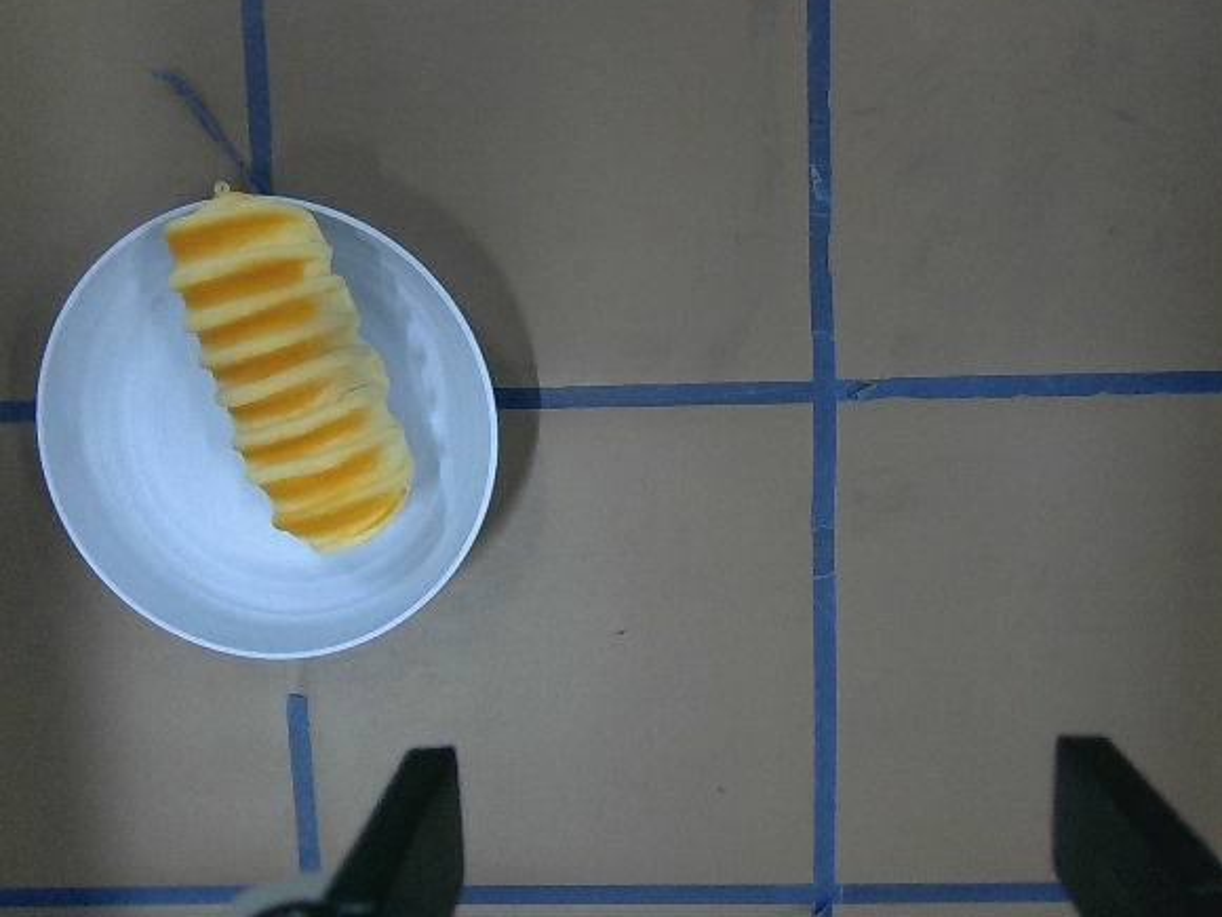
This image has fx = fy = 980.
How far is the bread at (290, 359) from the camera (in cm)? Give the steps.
Real size: about 14.9 cm
Endpoints: (225, 195), (363, 542)
Apparent size = sqrt((363 - 225)^2 + (542 - 195)^2) = 373 px
Distance from the camera = focal length * real size / apparent size = 980 * 14.9 / 373 = 39.1 cm
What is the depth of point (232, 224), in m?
0.377
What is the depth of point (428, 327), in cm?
42.7
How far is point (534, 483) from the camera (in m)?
0.443
